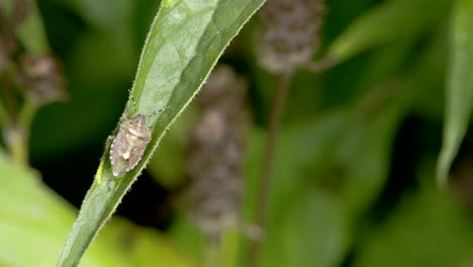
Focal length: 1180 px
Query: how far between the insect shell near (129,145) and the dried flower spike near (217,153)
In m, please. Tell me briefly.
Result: 0.062 m
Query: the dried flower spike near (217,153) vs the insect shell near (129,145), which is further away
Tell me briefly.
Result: My answer is the dried flower spike.
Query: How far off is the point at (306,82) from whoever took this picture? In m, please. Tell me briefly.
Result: Around 0.284 m.
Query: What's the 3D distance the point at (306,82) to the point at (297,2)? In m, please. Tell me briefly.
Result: About 0.071 m.
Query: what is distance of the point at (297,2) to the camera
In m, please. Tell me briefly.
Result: Depth: 0.214 m.
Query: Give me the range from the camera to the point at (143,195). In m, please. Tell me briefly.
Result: Around 0.288 m.
